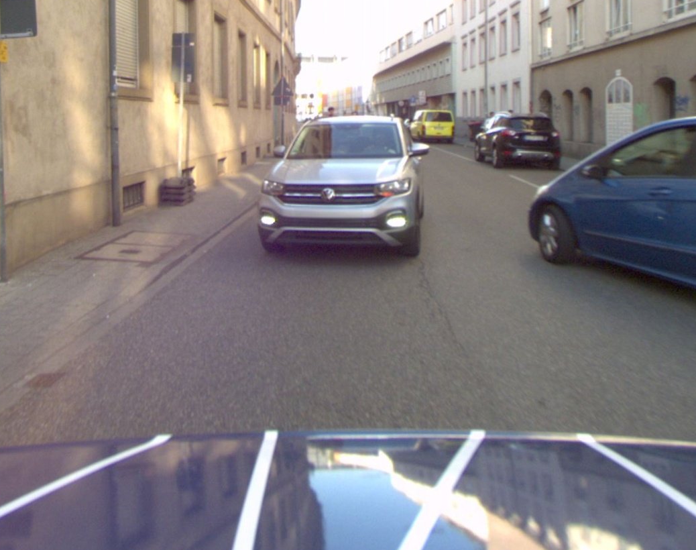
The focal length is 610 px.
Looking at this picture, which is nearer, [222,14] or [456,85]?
[222,14]

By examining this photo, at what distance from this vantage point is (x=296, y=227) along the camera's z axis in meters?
6.19

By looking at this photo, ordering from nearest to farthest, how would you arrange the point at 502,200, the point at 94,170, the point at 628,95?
the point at 94,170 < the point at 502,200 < the point at 628,95

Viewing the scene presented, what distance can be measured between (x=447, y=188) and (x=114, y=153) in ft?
29.0

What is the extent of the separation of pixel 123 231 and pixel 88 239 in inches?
40.1

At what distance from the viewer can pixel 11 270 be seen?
19.5 feet

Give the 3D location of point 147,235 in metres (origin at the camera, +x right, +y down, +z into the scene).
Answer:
(-2.87, -0.54, 8.46)

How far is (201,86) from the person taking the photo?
12399 mm

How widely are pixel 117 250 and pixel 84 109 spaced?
1.84 meters

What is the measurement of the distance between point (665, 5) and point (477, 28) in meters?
21.8

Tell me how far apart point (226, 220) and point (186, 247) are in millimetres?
2004

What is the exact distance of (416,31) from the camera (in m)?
51.4

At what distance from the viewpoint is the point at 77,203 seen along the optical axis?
7.23 meters

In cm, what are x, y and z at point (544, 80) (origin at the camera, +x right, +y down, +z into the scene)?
(762, -766, 2408)

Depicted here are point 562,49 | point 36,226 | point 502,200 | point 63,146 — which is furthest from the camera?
point 562,49

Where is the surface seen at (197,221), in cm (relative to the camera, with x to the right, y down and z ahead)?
(-243, -82, 954)

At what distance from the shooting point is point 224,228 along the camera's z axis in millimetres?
9191

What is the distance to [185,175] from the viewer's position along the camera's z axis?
39.1 ft

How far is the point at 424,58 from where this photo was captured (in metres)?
48.1

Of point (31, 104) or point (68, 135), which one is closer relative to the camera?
point (31, 104)

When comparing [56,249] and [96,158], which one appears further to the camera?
[96,158]

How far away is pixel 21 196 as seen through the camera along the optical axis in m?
5.98

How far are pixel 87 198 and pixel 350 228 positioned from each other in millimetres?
3588
